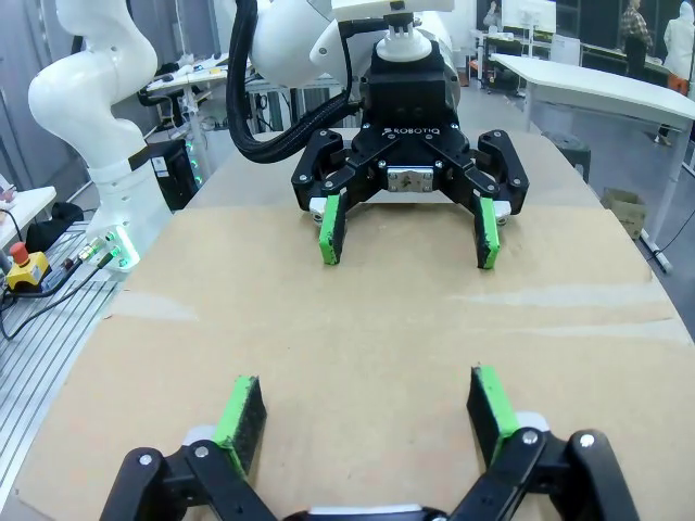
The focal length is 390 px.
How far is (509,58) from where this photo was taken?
146.6 centimetres

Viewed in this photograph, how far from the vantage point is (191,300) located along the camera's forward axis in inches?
8.02

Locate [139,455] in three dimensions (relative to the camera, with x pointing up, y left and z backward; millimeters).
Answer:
(-50, 57, -87)

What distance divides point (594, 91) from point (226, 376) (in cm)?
140.1

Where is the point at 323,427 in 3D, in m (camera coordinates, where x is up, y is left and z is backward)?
(-0.060, 0.010, -0.143)

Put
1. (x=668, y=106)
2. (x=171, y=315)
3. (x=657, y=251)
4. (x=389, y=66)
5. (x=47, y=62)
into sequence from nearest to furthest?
(x=171, y=315) < (x=389, y=66) < (x=668, y=106) < (x=657, y=251) < (x=47, y=62)

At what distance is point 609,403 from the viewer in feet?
0.441

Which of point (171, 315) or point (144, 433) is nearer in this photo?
point (144, 433)

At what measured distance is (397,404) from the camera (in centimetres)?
14.9

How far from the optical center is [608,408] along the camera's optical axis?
0.435 ft

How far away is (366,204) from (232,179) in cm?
33.1

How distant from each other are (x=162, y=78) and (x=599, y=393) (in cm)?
241.4

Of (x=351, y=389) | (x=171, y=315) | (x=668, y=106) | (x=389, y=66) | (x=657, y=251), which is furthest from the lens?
(x=657, y=251)

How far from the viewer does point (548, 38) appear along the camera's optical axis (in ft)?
11.191

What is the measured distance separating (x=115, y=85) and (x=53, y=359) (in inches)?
17.16

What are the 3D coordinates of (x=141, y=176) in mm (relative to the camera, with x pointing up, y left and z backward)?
(157, 343, -571)

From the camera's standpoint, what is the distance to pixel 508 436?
0.098 metres

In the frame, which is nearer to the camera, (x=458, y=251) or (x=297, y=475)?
(x=297, y=475)

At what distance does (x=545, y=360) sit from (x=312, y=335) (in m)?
0.108

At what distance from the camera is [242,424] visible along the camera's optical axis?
0.115 meters

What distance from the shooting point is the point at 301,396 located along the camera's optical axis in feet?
0.506

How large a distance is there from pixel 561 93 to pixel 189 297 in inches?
54.41

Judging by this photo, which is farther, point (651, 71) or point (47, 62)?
point (651, 71)
